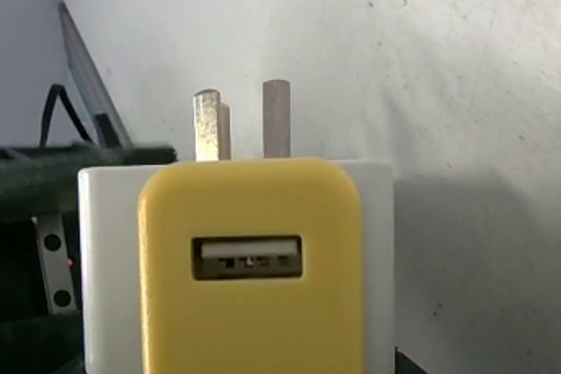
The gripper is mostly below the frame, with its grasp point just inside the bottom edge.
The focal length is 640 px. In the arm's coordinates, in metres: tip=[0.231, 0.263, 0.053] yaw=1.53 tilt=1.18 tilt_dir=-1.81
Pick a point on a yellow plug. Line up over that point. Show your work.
Yellow plug: at (250, 333)
Going straight down, the gripper lands at: (409, 309)
Error right in the image ≈ 0.029 m (measured parallel to the ground, though from here the point appears left of the landing spot)
Error up in the image ≈ 0.036 m (measured parallel to the ground, though from here the point appears below the landing spot)
Image right, in the arm's axes = (cos(yaw), sin(yaw)) = (cos(1.53), sin(1.53)) = (0.041, 0.999)
Image up, in the arm's axes = (-sin(yaw), cos(yaw)) = (-0.999, 0.041)
Move = error right × image right + error up × image up = 0.029 × (0.041, 0.999) + 0.036 × (-0.999, 0.041) = (-0.035, 0.030) m
Target = tip + move = (0.231, 0.263) + (-0.035, 0.030) = (0.196, 0.293) m
Length of the move = √((-0.035)² + 0.030²) = 0.046 m
Lined up before the move (within 0.02 m)? 0.046 ≥ 0.02, so no
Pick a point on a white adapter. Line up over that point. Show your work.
White adapter: at (375, 224)
Going straight down, the gripper lands at: (409, 309)
Error right in the image ≈ 0.020 m (measured parallel to the ground, though from here the point appears left of the landing spot)
Error up in the image ≈ 0.045 m
Image right, in the arm's axes = (cos(yaw), sin(yaw)) = (cos(1.53), sin(1.53)) = (0.041, 0.999)
Image up, in the arm's axes = (-sin(yaw), cos(yaw)) = (-0.999, 0.041)
Move = error right × image right + error up × image up = 0.020 × (0.041, 0.999) + 0.045 × (-0.999, 0.041) = (-0.044, 0.022) m
Target = tip + move = (0.231, 0.263) + (-0.044, 0.022) = (0.187, 0.285) m
Length of the move = √((-0.044)² + 0.022²) = 0.049 m
Lined up before the move (within 0.02 m)? 0.049 ≥ 0.02, so no
